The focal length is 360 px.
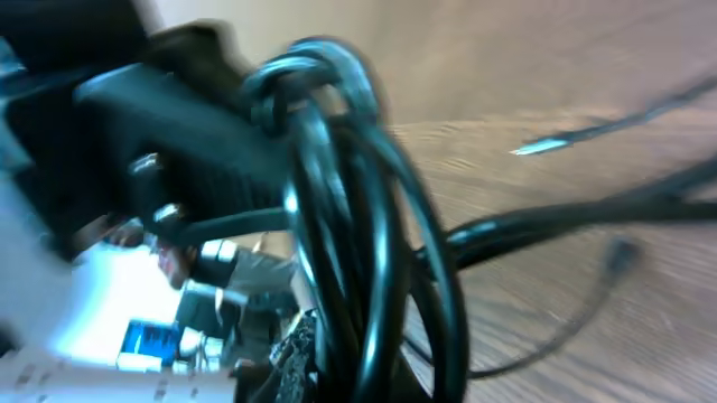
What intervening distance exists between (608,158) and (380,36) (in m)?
0.78

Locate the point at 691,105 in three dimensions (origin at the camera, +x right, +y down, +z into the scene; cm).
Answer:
(21.1, -5.9, 22.6)

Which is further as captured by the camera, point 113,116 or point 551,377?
point 551,377

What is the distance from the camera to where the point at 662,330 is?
20.3cm

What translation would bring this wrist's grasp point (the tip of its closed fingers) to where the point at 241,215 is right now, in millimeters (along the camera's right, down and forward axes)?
(-37, -30, 25)

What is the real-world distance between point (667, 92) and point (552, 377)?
0.21 meters

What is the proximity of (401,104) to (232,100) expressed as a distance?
568 millimetres

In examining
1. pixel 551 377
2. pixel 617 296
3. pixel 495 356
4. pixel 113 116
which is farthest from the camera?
pixel 495 356

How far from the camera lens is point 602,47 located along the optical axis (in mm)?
300

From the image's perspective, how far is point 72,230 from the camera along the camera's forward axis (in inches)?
4.77

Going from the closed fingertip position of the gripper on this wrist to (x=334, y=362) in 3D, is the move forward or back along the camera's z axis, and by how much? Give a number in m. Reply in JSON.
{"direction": "back", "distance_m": 0.025}

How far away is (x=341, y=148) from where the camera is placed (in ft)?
0.29

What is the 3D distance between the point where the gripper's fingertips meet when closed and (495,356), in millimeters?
253

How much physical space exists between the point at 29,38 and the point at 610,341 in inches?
12.25

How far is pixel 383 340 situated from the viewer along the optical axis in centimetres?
7.0

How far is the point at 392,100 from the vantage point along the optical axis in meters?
0.70

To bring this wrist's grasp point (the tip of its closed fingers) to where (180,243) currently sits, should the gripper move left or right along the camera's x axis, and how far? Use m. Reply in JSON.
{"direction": "left", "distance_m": 0.063}

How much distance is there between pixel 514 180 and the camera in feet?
1.12

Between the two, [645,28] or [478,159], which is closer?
[645,28]

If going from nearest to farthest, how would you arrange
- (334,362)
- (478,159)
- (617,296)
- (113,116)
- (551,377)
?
(334,362)
(113,116)
(617,296)
(551,377)
(478,159)

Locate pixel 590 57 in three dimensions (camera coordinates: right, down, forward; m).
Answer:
(0.201, -0.121, 0.308)

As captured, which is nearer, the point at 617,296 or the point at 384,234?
the point at 384,234

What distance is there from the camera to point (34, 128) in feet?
0.32

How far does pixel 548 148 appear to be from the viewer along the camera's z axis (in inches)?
12.55

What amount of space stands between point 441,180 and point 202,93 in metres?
0.37

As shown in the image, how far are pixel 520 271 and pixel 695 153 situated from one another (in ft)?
0.46

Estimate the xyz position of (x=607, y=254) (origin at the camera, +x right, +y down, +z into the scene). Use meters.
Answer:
(0.170, 0.037, 0.243)
